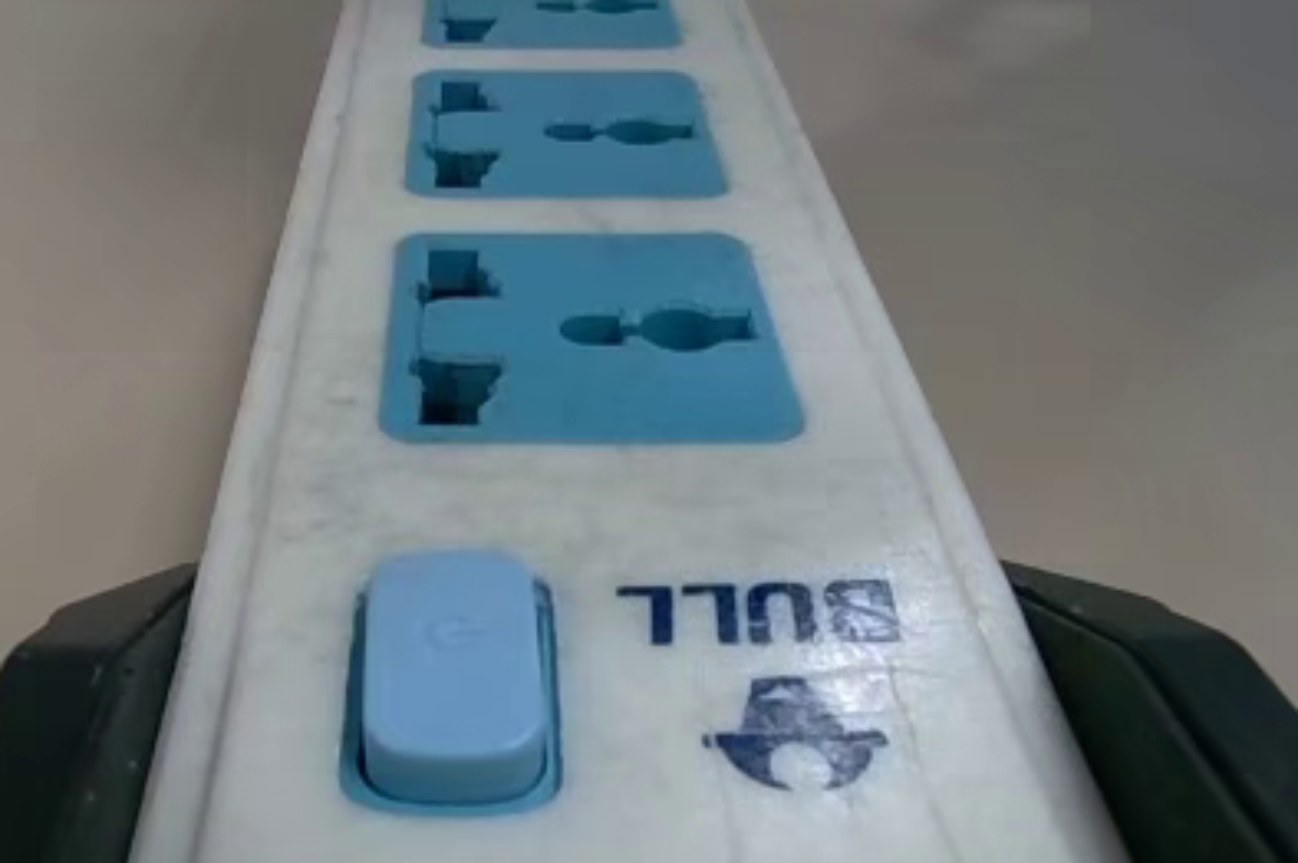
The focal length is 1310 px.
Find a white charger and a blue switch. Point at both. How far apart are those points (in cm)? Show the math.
White charger: at (630, 841), depth ≈ 7.0 cm
Blue switch: at (452, 673), depth ≈ 7.5 cm
Difference in the image plane ≈ 1.3 cm
Depth difference = 7.5 - 7.0 = 0.5 cm
Total distance = sqrt(difference in the image plane^2 + depth difference^2) = sqrt(1.3^2 + 0.5^2) = 1.4 cm
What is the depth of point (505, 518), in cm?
8.9
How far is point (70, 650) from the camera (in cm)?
7.7
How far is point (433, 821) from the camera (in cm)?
7.1
